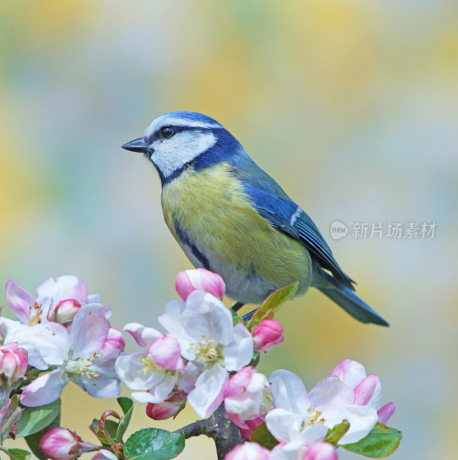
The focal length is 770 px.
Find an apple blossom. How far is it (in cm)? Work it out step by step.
Location: (208, 345)
Edges: (195, 291), (222, 401)
Size in the image = sqrt((222 - 195)^2 + (401 - 291)^2) = 113 px
Actual size: about 3.9 cm
Distance = focal length * actual size / size in the image = 770 * 3.9 / 113 = 26.6 cm
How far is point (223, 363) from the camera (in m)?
0.262
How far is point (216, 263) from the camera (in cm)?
39.0
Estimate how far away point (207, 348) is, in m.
0.262
